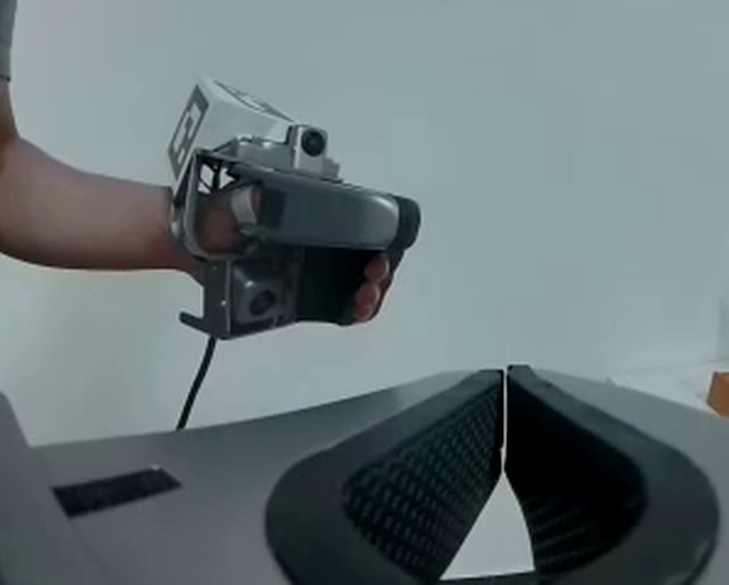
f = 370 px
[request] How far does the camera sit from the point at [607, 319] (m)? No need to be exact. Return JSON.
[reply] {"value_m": 0.79}
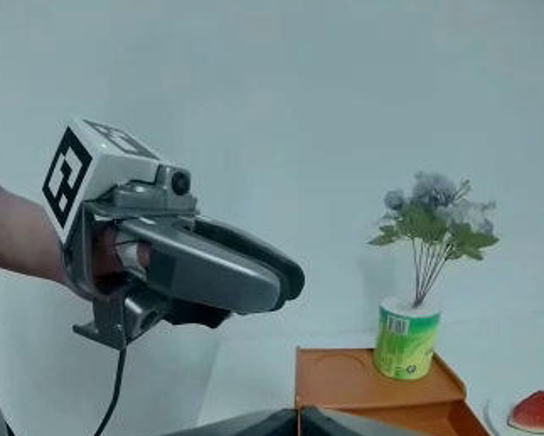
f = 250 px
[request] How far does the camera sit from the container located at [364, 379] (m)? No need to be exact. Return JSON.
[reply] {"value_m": 0.30}
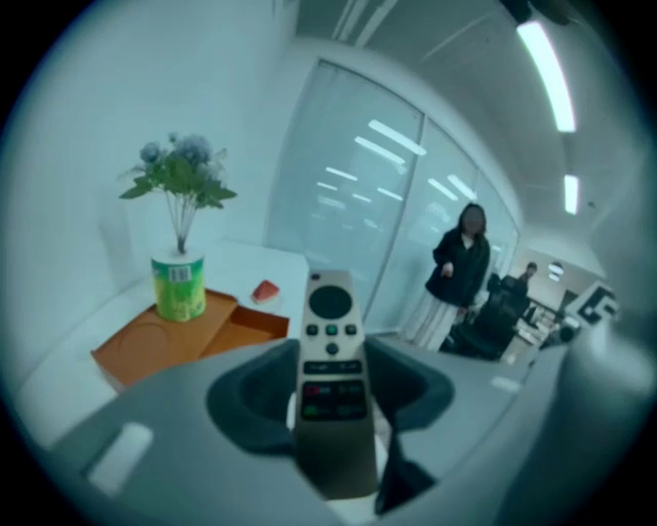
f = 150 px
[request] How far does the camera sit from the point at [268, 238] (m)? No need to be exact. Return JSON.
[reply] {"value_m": 1.06}
